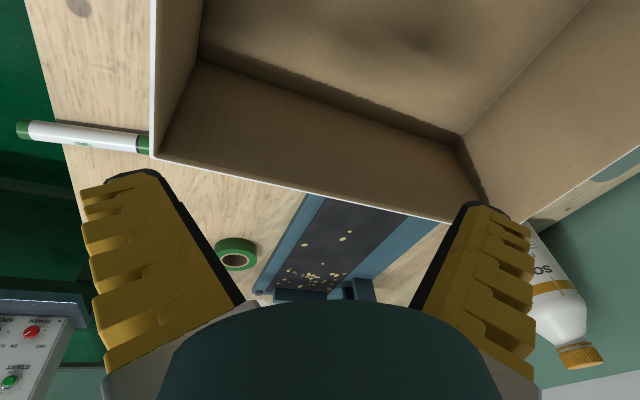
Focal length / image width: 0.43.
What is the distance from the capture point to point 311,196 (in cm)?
33.4

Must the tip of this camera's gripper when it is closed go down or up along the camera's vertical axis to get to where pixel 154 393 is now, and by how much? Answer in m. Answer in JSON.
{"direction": "down", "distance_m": 0.023}

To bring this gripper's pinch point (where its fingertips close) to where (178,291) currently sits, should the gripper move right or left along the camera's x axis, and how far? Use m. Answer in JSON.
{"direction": "left", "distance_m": 0.029}

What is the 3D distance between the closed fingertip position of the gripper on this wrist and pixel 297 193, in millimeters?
229

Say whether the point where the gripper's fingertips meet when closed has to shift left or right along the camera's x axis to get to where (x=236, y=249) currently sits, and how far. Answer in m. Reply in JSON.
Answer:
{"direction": "left", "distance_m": 0.112}

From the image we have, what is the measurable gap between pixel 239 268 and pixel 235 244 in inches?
2.17

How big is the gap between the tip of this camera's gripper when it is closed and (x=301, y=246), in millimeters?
295

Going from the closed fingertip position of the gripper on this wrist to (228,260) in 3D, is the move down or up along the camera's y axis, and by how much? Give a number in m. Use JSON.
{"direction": "down", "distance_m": 0.083}

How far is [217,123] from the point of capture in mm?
178

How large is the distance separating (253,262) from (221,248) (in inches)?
2.10

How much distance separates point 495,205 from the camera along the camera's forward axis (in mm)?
247

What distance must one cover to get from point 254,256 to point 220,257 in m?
0.05

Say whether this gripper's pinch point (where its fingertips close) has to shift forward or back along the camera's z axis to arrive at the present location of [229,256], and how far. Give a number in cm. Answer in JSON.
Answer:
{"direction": "forward", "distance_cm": 31.2}

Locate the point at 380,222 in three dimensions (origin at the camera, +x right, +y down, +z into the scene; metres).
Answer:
(0.080, 0.030, 0.381)

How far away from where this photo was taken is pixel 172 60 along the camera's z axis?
135 mm

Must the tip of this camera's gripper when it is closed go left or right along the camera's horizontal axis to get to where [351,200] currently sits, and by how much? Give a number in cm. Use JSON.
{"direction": "right", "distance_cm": 2.2}

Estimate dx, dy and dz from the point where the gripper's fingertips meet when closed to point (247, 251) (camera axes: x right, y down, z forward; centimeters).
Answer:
(-9.9, 6.4, 27.8)

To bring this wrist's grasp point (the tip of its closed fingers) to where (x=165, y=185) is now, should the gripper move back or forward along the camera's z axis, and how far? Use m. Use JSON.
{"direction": "back", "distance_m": 0.021}

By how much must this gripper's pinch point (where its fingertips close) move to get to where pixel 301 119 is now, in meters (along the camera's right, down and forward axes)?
(-0.013, -0.069, 0.104)

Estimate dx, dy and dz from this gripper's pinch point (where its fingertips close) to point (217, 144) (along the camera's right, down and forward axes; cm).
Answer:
(-5.8, -3.9, 4.8)
